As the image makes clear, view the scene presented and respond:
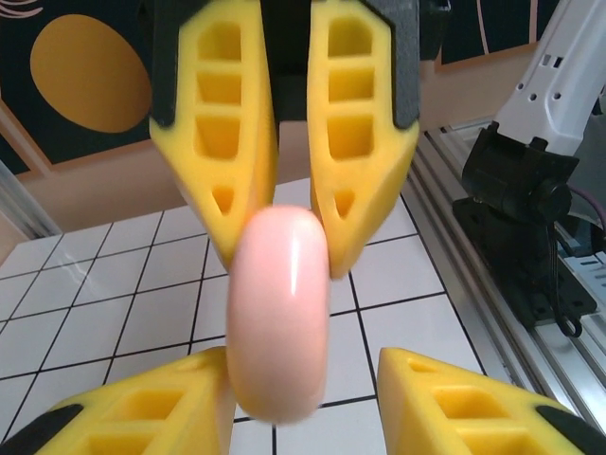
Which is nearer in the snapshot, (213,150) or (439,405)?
(439,405)

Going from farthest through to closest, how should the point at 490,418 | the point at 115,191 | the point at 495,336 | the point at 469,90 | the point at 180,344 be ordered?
1. the point at 115,191
2. the point at 469,90
3. the point at 180,344
4. the point at 495,336
5. the point at 490,418

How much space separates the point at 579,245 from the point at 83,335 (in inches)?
24.36

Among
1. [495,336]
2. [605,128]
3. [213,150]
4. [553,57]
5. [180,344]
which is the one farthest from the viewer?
[605,128]

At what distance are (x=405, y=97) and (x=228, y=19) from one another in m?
0.047

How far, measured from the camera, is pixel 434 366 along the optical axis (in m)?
0.076

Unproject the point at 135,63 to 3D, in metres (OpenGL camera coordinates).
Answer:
(-0.259, 0.259, -0.582)

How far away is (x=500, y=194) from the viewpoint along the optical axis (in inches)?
13.57

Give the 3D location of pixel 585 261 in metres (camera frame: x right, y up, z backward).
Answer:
(0.312, -0.034, -0.406)

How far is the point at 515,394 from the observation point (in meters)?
0.065

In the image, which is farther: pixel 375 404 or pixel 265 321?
pixel 375 404

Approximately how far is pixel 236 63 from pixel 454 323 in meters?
0.369

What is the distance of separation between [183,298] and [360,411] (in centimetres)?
27.5

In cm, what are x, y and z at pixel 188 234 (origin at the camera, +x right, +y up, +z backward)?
(-18.1, -0.8, -60.4)

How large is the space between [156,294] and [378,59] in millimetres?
497

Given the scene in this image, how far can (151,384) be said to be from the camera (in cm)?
7.0

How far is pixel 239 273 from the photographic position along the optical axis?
0.234 feet

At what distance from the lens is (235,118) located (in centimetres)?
8.7

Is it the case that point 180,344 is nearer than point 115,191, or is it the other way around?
point 180,344

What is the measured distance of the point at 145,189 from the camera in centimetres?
71.7

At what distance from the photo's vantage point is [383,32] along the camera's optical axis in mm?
89

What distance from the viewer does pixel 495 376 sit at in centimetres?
33.4

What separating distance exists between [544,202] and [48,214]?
0.829 metres
